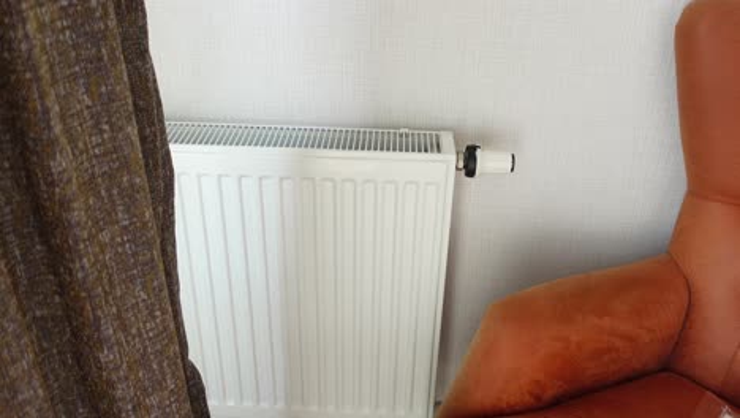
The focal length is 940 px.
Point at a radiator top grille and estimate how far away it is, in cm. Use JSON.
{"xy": [302, 138], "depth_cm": 147.0}
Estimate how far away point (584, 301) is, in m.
1.32
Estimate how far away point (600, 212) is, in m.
1.58
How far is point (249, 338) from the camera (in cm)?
159.1
